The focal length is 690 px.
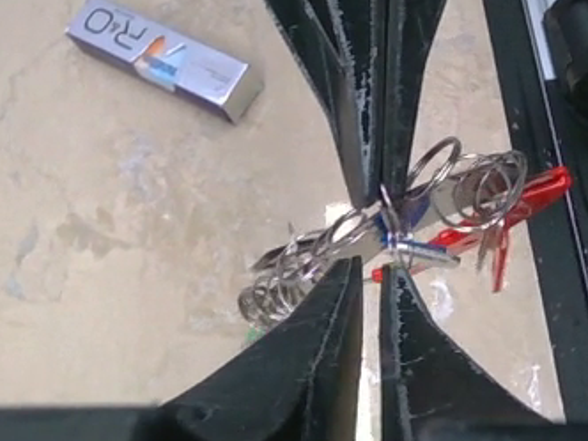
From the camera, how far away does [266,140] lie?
642 millimetres

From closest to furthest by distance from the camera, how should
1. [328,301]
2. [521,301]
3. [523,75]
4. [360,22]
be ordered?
1. [328,301]
2. [360,22]
3. [521,301]
4. [523,75]

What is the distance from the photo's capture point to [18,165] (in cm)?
69.9

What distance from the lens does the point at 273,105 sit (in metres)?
0.652

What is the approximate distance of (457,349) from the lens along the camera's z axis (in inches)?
3.79

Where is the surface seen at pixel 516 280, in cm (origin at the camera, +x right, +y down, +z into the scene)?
(18.1, 5.0, 55.0)

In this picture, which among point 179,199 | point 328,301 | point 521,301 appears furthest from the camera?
point 179,199

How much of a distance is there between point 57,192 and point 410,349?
2.048ft

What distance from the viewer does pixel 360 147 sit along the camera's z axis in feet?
0.578

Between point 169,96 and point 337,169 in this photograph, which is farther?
point 169,96

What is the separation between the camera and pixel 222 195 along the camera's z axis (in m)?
0.637

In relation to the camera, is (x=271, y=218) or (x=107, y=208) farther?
(x=107, y=208)

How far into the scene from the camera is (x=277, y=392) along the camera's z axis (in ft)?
0.286

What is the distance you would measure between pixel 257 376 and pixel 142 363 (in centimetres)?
53.7

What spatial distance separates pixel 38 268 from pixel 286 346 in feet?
1.959

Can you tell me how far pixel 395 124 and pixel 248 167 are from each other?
1.543ft

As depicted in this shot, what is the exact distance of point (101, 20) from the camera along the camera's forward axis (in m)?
0.677

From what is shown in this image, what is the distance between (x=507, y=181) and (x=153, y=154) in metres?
0.506

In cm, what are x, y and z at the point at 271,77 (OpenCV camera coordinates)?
(-2.1, -13.7, 66.2)

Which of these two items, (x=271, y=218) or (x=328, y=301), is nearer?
(x=328, y=301)

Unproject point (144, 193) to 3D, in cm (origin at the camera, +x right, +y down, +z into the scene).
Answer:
(-13.3, -2.5, 65.6)

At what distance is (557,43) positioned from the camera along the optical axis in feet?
1.593

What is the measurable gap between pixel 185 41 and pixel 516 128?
0.313 m
